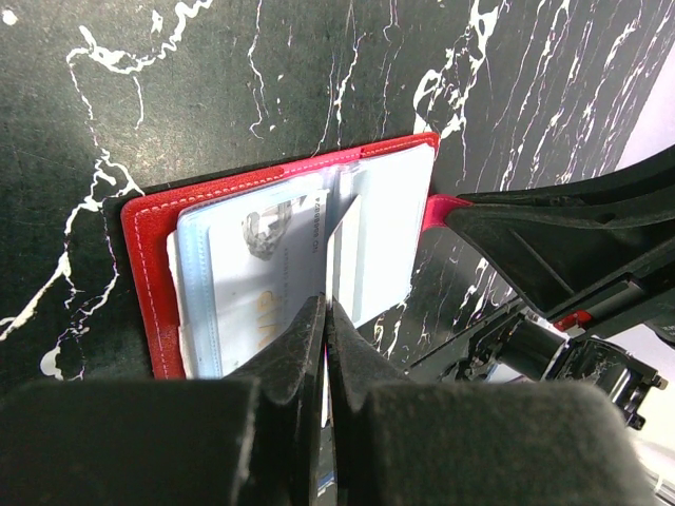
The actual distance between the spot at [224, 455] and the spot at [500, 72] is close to 0.27 meters.
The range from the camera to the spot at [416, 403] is 0.03 meters.
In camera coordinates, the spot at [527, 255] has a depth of 0.23 meters.
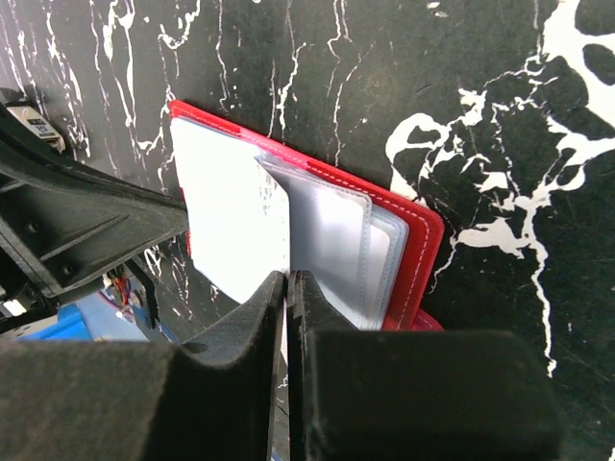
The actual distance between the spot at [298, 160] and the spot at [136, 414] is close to 0.13 meters.
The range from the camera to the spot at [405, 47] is 0.11 meters.
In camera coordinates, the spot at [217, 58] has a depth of 0.17 meters.
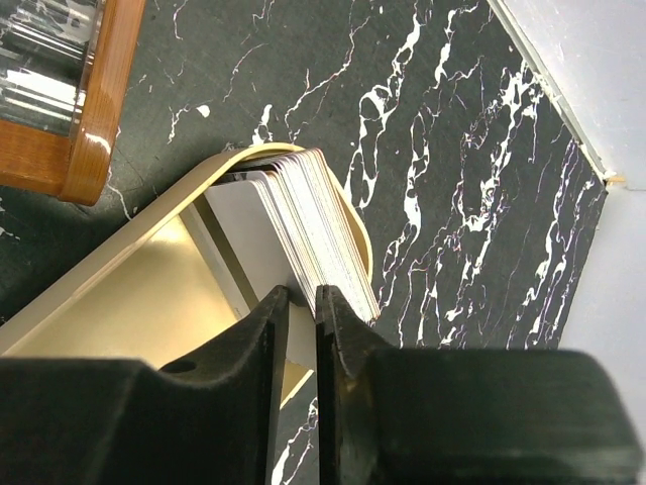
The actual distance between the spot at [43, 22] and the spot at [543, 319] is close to 0.48 meters.
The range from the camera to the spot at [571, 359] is 0.03 meters.
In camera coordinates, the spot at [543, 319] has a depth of 0.43 meters.
